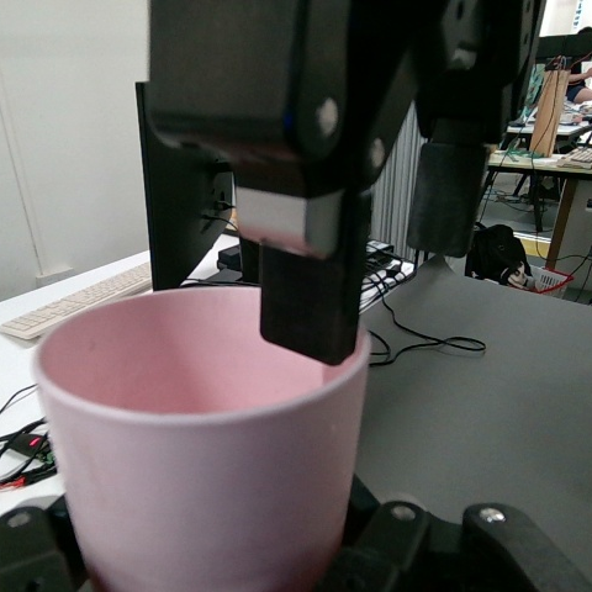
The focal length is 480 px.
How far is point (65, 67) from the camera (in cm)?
208.0
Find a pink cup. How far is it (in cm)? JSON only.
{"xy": [205, 440], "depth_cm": 7.4}
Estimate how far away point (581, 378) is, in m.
0.759
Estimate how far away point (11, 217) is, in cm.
210.1
